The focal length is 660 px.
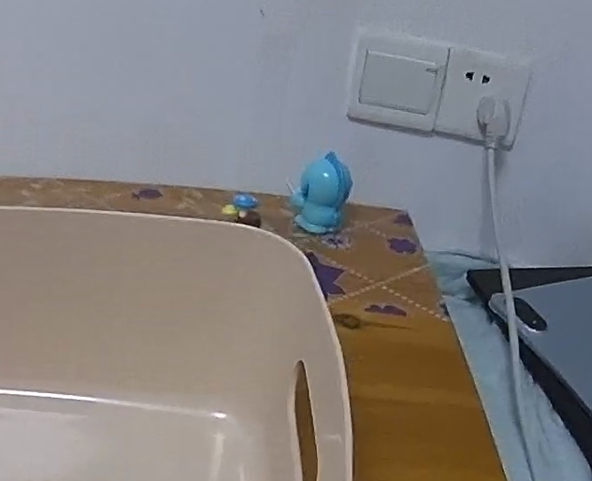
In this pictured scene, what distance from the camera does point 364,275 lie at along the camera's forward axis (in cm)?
54.6

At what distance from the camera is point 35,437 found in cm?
32.9

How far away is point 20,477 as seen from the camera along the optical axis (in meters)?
0.303

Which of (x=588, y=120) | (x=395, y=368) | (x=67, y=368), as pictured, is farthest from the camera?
(x=588, y=120)

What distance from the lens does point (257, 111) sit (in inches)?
24.75

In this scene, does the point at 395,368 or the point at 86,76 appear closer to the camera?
the point at 395,368

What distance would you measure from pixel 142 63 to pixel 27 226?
0.320 m

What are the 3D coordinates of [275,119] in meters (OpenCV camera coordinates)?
(-0.018, -0.117, 0.633)

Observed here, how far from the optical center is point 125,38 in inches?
23.01

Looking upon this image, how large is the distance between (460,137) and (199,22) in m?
0.275

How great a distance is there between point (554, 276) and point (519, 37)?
0.250 m

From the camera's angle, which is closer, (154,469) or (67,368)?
(154,469)

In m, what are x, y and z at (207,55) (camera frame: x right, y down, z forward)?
(-0.078, -0.174, 0.598)

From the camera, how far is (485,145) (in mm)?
654

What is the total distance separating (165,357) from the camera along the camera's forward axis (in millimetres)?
354

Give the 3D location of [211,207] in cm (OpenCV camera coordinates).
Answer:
(-7.8, -3.2, 62.0)

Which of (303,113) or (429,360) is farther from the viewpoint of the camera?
(303,113)

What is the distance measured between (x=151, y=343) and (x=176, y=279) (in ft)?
0.138

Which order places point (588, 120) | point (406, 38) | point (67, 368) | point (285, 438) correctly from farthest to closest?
point (588, 120) → point (406, 38) → point (67, 368) → point (285, 438)

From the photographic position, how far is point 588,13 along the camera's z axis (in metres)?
0.588

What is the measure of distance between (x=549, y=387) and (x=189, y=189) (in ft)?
1.268

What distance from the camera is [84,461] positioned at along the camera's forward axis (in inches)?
12.65

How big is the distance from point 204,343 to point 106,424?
0.238 feet
